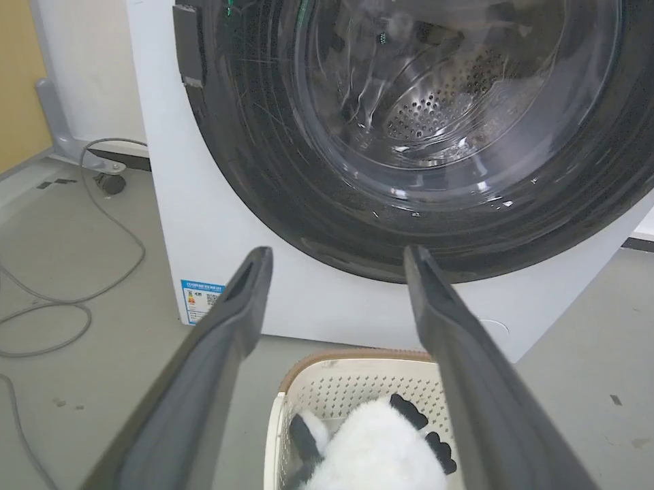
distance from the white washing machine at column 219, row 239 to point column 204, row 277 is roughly 8.2 cm
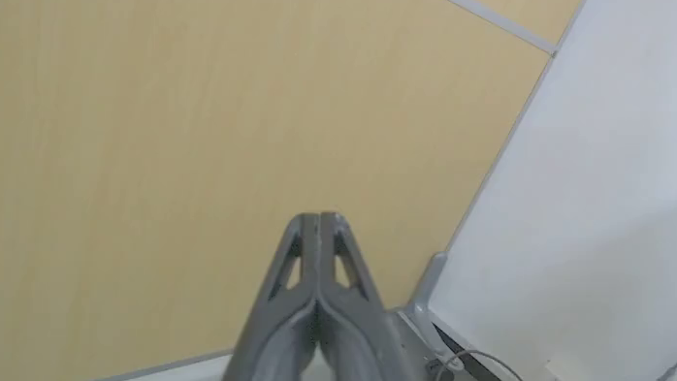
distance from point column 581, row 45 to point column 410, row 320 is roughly 76.3 cm
